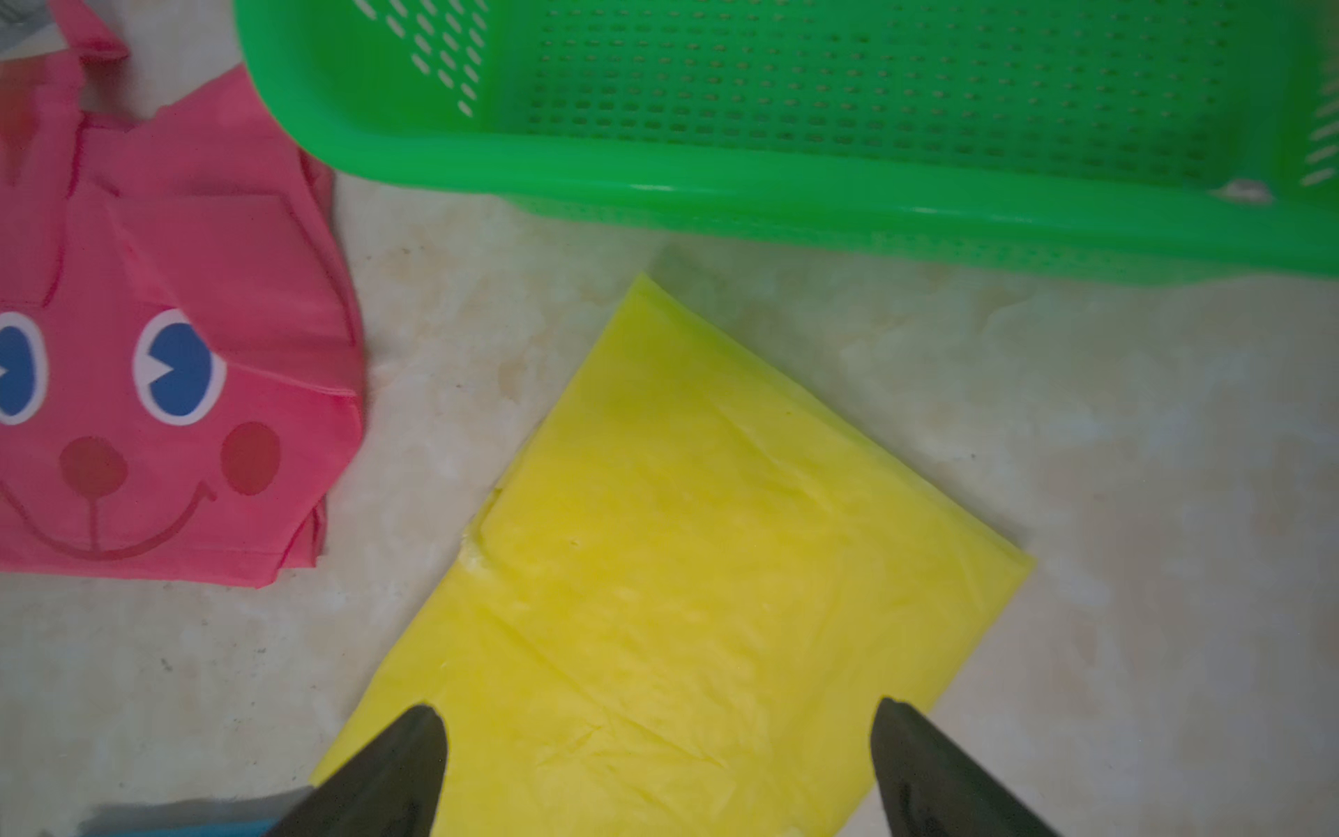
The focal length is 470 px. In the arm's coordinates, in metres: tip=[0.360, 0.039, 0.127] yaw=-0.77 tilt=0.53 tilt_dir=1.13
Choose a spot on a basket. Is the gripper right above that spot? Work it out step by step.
Basket: pixel (798, 190)
Where the gripper would land: (707, 584)
Error right in the image ≈ 0.029 m
Error up in the image ≈ 0.111 m
Image right, in the arm's axes = (cos(yaw), sin(yaw)) = (cos(-0.77), sin(-0.77)) = (0.718, -0.696)
Image up, in the arm's axes = (-sin(yaw), cos(yaw)) = (0.696, 0.718)
Move = error right * image right + error up * image up = 0.029 * (0.718, -0.696) + 0.111 * (0.696, 0.718) = (0.098, 0.060) m
New position = tip + move = (0.360, 0.039) + (0.098, 0.060) = (0.458, 0.099) m
Length of the move = sqrt(0.098^2 + 0.060^2) = 0.115 m
Lined up (within 0.02 m)? 0.115 >= 0.02, so no
